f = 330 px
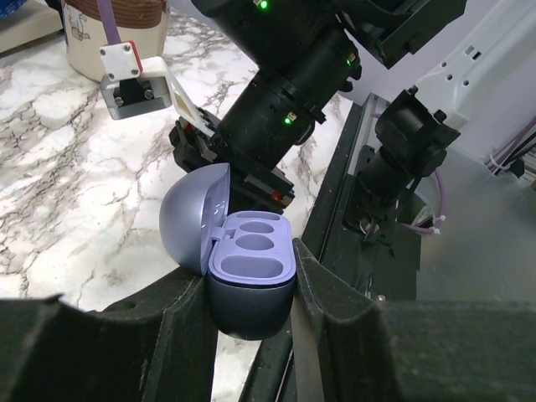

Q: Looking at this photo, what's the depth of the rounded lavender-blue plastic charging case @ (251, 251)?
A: 10.5 centimeters.
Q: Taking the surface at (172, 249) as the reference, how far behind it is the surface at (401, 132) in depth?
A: 29.8 centimeters.
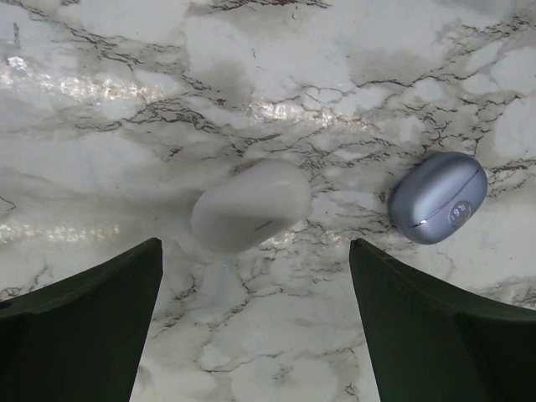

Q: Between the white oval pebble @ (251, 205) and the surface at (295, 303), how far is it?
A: 8.6 centimeters.
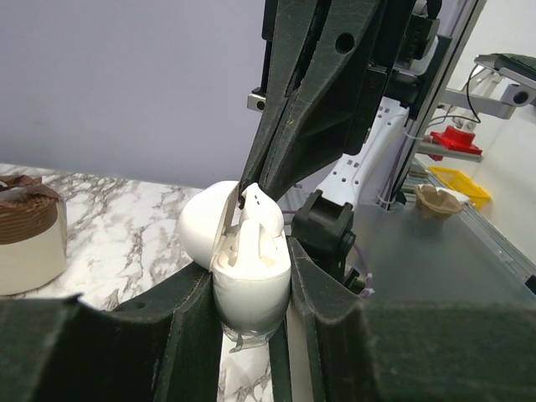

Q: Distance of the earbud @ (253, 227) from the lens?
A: 10.7 centimeters.
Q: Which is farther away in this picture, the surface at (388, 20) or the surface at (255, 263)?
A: The surface at (388, 20).
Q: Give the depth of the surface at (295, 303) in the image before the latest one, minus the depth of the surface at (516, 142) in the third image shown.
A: -187.3 centimeters.
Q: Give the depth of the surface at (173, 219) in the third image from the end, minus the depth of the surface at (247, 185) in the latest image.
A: -4.5 centimeters.
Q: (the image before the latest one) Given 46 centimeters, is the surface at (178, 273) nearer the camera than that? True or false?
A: True.
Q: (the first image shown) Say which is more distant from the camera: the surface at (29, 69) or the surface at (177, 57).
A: The surface at (177, 57).
